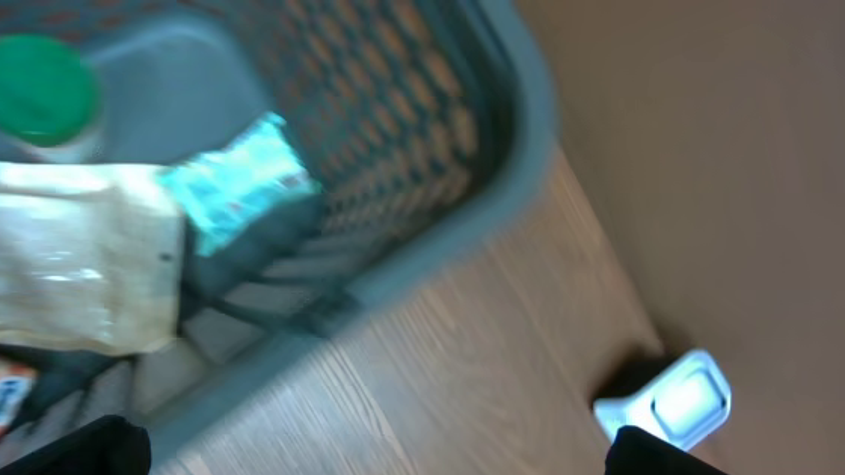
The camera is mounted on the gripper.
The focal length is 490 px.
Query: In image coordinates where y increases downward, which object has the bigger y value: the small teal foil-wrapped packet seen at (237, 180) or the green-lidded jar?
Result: the small teal foil-wrapped packet
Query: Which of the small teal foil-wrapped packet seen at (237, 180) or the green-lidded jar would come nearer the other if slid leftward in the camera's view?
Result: the small teal foil-wrapped packet
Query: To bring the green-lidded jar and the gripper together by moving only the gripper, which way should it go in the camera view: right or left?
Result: left
